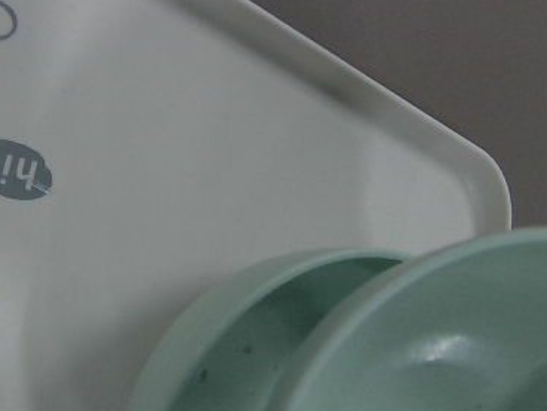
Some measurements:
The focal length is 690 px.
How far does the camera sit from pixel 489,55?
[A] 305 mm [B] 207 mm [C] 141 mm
[A] 305 mm
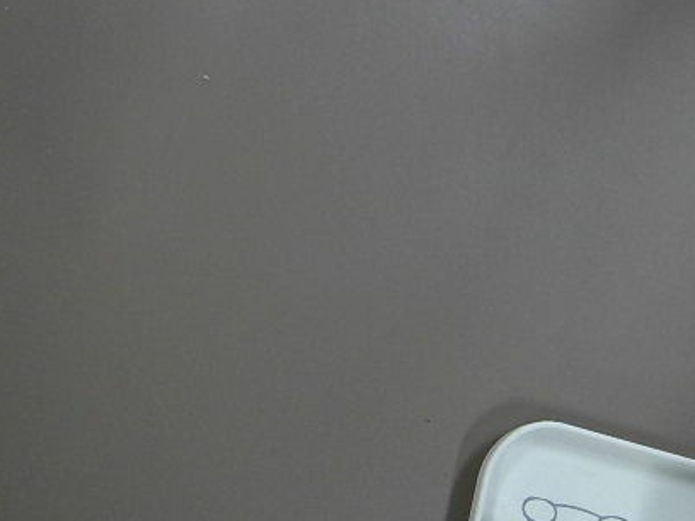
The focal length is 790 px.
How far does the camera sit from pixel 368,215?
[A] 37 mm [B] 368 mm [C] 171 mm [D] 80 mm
[B] 368 mm
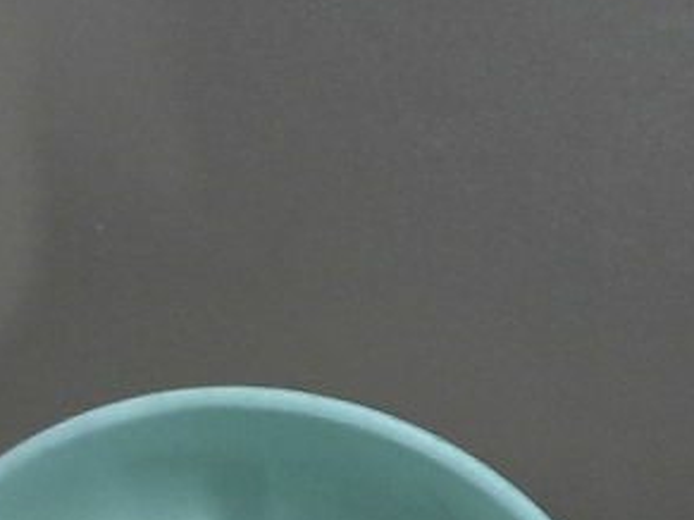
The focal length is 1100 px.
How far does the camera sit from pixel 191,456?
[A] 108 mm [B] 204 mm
[B] 204 mm
